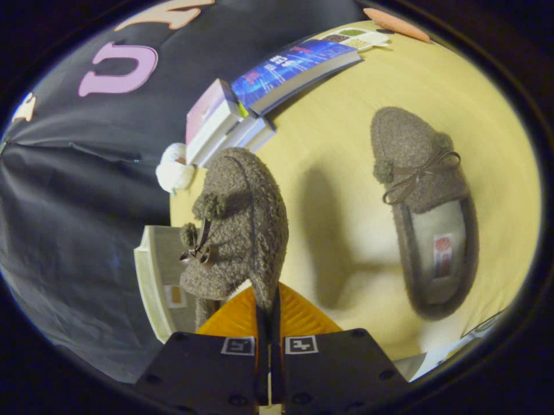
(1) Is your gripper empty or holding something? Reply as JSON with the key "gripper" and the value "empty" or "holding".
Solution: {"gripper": "holding"}
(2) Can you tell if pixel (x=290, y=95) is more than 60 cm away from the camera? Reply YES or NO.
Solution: NO
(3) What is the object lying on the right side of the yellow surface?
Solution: a fuzzy brown slipper
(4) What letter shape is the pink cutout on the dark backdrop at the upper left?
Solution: a letter U
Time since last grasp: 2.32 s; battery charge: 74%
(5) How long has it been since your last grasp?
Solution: 2.32 s
